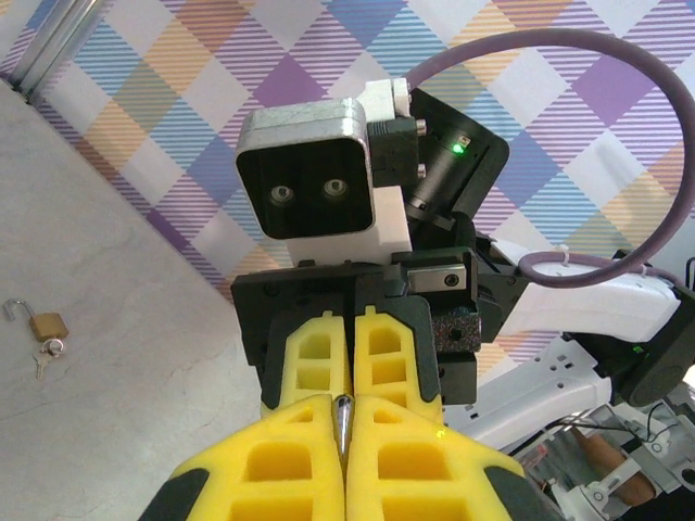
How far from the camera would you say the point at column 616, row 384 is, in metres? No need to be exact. 0.40m
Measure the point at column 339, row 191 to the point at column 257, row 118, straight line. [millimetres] 35mm
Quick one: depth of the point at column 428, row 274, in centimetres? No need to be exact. 17cm
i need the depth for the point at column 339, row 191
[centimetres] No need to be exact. 14cm
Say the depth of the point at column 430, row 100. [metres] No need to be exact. 0.21m
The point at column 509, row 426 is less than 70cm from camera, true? yes
